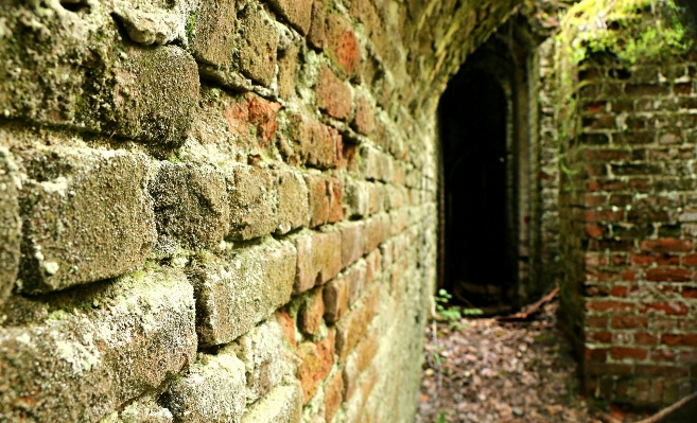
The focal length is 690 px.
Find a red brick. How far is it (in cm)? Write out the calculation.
Location: (314, 364)
Edge pixels: (302, 403), (329, 331)
Size in the image = √((329 − 302)² + (403 − 331)²) = 77 px
Real size ≈ 7.2 cm
Depth = focal length × real size / size in the image = 690 × 7.2 / 77 = 64.5 cm
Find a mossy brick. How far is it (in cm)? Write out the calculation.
Location: (83, 216)
Edge pixels: (35, 293), (122, 152)
Size in the image = √((122 − 35)² + (293 − 152)²) = 166 px
Real size ≈ 11.2 cm
Depth = focal length × real size / size in the image = 690 × 11.2 / 166 = 46.6 cm
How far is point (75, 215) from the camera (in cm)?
46.2
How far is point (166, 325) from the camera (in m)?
0.496
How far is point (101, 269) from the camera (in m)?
0.472
